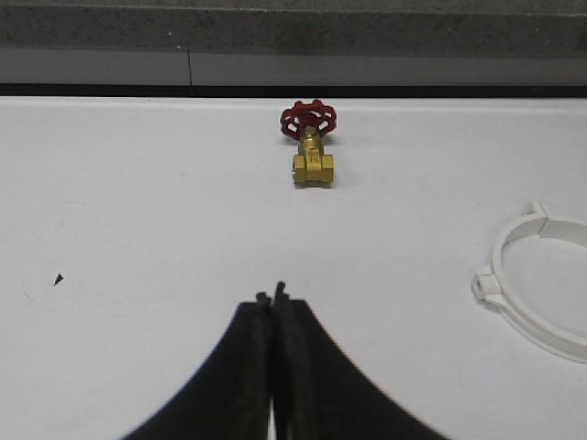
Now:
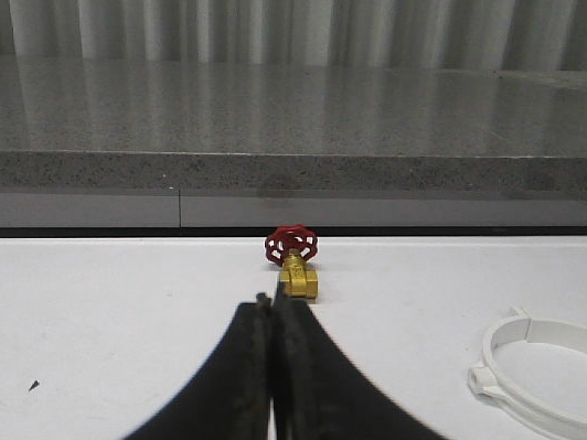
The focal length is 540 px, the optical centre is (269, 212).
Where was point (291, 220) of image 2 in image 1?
[310, 79]
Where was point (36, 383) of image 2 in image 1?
[60, 277]
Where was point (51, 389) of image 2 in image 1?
[74, 284]
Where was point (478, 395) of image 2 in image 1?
[480, 300]
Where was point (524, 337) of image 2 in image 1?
[537, 233]
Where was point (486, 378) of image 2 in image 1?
[490, 287]
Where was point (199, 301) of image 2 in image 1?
[212, 183]
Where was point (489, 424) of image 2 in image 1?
[486, 331]
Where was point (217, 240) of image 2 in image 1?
[231, 103]
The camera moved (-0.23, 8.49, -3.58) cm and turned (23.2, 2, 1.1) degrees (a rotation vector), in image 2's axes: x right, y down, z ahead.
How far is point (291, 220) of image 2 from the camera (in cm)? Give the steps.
Same point in image 1: (310, 79)
Lens distortion: small
Without the rotation = (310, 79) rotated by (-23.2, -2, -1.1) degrees = (290, 301)
Disparity in y = 301 - 220 = 81 px
Pixels from centre = 301 - 212 = 89 px
Depth = (focal length * move down - pixels from centre * move ahead) / disparity = (540 * 8.49 - 89 * (-3.58)) / 81 = (4584.6 - (-318.62)) / 81 = 4903.22 / 81 = 60.5 cm
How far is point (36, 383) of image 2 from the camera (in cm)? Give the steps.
Same point in image 1: (60, 277)
Lens distortion: small
Without the rotation = (60, 277) rotated by (-23.2, -2, -1.1) degrees = (8, 533)
Disparity in y = 533 - 383 = 150 px
Pixels from centre = 533 - 212 = 321 px
Depth = (focal length * move down - pixels from centre * move ahead) / disparity = (540 * 8.49 - 321 * (-3.58)) / 150 = (4584.6 - (-1149.18)) / 150 = 5733.78 / 150 = 38.2 cm
